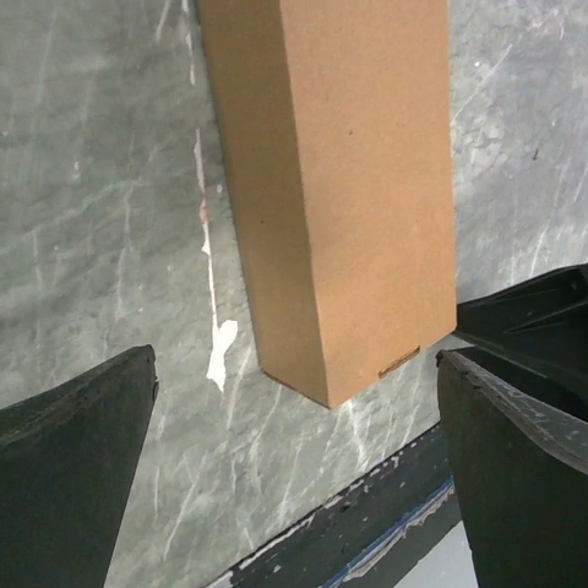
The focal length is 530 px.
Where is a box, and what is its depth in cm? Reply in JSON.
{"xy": [330, 67], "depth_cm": 18.1}
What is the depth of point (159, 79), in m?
0.19
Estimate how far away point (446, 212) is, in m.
0.25
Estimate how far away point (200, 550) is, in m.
0.26
